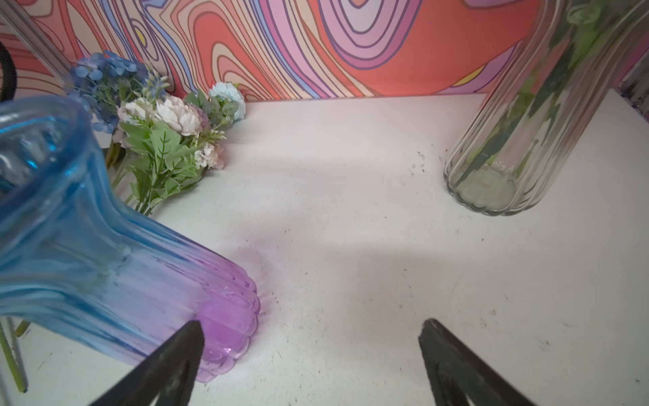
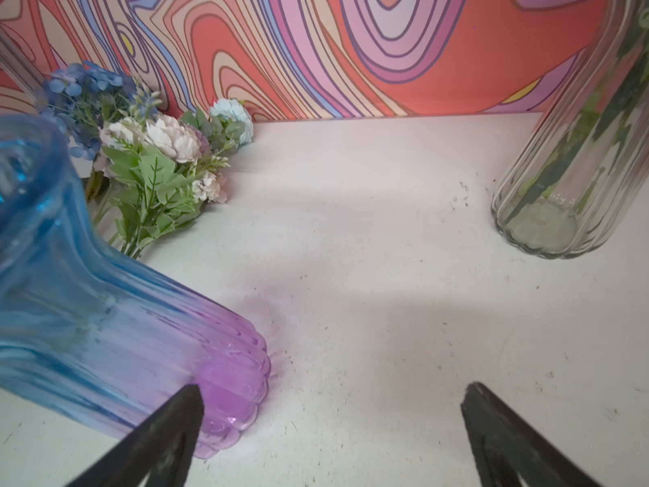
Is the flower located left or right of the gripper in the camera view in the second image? left
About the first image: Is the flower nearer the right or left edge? left
